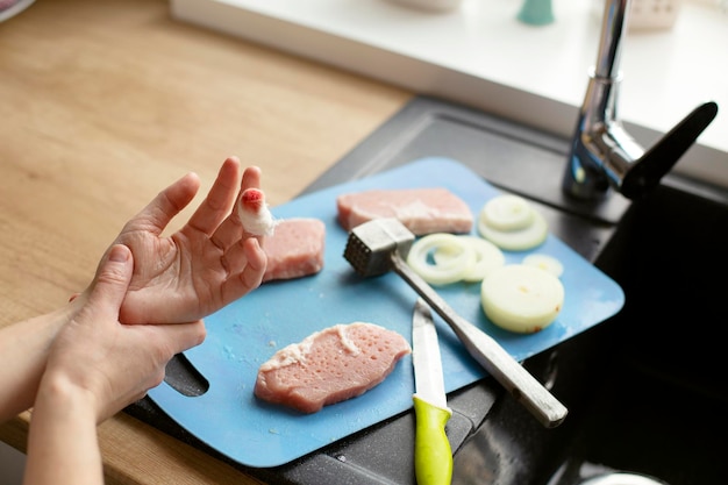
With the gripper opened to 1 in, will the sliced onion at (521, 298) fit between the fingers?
no

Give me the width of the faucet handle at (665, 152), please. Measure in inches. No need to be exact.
1 in

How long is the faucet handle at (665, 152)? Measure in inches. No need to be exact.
4 in

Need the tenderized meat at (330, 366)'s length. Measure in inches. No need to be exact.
5 in

